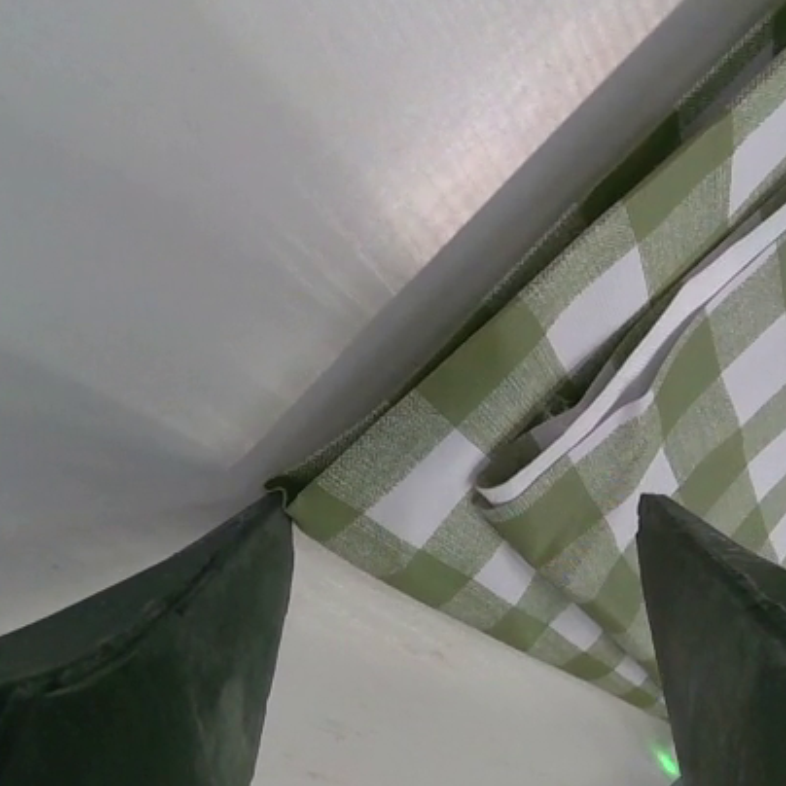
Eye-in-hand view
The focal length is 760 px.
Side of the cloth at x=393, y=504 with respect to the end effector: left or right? Left.
